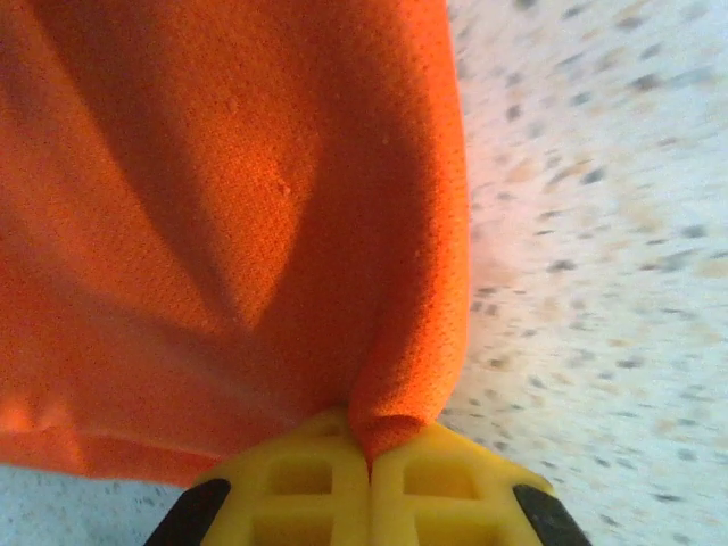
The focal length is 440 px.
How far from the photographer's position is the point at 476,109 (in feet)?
0.249

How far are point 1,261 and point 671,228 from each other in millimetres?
158

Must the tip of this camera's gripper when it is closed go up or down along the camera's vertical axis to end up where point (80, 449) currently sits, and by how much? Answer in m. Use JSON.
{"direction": "down", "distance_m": 0.026}

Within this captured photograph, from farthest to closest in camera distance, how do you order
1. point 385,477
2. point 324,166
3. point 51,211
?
1. point 51,211
2. point 324,166
3. point 385,477

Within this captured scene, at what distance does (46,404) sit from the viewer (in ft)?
0.454

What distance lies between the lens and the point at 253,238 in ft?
0.305

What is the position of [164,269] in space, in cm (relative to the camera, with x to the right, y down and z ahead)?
(-4.7, -0.1, 10.4)

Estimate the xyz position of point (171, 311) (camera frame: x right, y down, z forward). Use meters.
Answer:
(-0.047, 0.009, 0.107)

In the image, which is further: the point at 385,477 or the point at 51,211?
the point at 51,211

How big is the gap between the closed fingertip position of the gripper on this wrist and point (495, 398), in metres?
0.029

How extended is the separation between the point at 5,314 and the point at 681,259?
169 mm

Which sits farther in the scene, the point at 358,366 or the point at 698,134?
the point at 358,366

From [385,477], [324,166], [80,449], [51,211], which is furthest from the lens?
[80,449]

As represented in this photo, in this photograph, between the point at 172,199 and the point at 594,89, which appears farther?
the point at 172,199

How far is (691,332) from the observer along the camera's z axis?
7.9 cm

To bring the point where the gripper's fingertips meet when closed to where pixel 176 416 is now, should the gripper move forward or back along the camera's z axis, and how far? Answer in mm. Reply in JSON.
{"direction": "forward", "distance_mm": 32}

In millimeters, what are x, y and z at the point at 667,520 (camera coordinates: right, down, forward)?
(67, 55, 97)

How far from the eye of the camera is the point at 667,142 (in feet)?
0.227

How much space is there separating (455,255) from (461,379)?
34 millimetres

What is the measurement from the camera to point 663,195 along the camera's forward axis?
72 millimetres

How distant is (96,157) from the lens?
0.099 metres

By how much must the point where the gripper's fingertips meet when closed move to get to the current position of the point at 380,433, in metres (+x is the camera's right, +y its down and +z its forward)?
(0.002, -0.007, -0.017)

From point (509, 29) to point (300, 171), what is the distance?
44mm

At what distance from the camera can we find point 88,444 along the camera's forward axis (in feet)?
0.476

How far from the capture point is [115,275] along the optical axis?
0.353 feet

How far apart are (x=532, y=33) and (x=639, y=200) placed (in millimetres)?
33

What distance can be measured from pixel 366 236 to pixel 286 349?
0.112 ft
